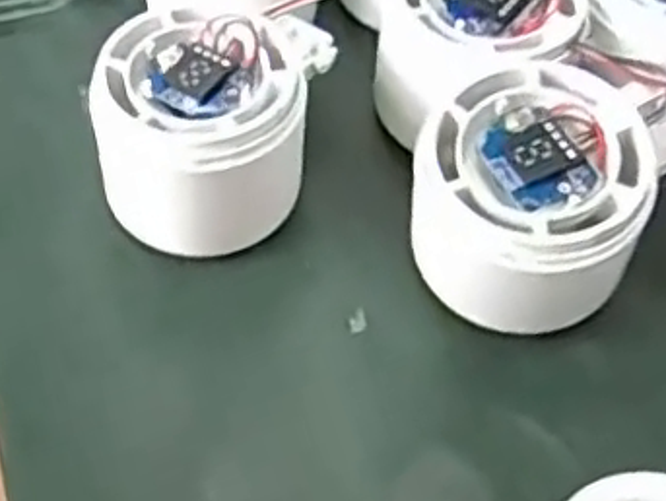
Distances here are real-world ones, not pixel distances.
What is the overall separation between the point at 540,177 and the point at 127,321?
122 mm

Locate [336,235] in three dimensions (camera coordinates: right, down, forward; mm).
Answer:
(1, -4, 321)

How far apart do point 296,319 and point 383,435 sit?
0.139 ft

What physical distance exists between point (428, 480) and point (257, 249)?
0.269ft

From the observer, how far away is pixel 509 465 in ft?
0.935

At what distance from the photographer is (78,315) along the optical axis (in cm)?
31.0

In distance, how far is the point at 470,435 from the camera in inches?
11.34

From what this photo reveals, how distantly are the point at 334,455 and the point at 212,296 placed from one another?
0.195 feet

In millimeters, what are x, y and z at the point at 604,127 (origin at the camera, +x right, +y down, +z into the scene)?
(68, -31, 278)

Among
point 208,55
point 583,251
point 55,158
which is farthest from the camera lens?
point 55,158

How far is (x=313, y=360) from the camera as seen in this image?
0.986 ft

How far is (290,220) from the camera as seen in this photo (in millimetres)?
319

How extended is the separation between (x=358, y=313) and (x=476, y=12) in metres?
0.093

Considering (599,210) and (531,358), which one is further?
(531,358)

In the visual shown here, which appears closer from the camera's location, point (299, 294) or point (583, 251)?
point (583, 251)

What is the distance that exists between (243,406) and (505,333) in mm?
74

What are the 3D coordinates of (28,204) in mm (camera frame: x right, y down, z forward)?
(-94, -14, 328)

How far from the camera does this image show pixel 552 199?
0.895 ft

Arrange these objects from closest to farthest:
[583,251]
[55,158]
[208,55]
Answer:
[583,251]
[208,55]
[55,158]

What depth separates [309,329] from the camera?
306 mm

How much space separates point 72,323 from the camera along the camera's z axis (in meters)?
0.309

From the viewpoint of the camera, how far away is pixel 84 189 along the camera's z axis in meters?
0.326
